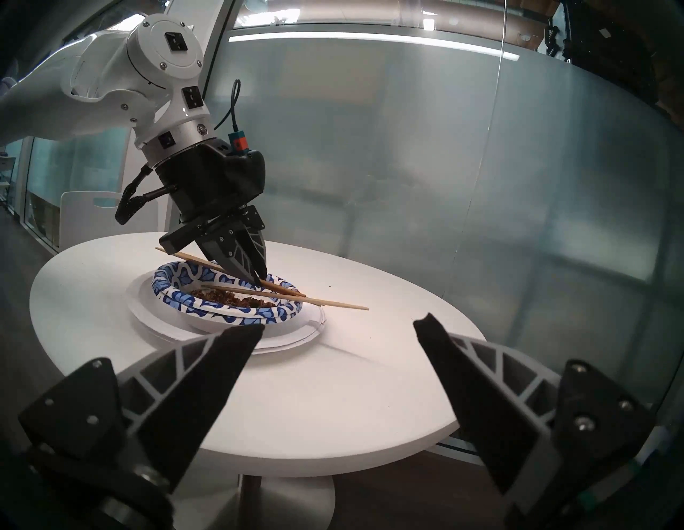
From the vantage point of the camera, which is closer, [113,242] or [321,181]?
[113,242]

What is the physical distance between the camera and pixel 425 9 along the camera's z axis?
0.913 meters

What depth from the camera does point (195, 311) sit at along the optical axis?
0.235 meters

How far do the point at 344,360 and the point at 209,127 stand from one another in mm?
299

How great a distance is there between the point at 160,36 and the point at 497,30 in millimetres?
1271

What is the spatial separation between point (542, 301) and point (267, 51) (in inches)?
62.68

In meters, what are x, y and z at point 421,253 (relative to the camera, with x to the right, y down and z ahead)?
(0.322, -0.020, 1.001)

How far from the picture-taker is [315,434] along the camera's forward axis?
19.7 centimetres

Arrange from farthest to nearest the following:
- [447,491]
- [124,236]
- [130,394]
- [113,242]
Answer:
[447,491] > [124,236] > [113,242] > [130,394]

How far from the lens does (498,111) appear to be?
2.813 ft

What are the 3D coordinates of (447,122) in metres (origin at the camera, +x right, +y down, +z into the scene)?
(0.406, -0.506, 0.919)

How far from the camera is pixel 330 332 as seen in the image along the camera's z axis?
1.257ft

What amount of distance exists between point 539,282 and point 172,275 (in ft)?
3.640

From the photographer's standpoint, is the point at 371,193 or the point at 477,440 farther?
the point at 371,193

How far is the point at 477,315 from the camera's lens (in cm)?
96.0

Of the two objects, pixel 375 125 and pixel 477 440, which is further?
pixel 375 125

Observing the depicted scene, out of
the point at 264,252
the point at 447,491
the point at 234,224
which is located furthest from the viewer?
the point at 447,491

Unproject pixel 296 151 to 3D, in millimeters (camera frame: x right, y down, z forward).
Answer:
(-183, -466, 1109)

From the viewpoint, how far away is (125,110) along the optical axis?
0.665ft

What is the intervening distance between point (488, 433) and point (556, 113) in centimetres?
119.6

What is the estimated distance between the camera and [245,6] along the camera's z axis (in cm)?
115.4

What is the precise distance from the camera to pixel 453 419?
0.806 feet

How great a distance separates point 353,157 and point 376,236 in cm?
33.3
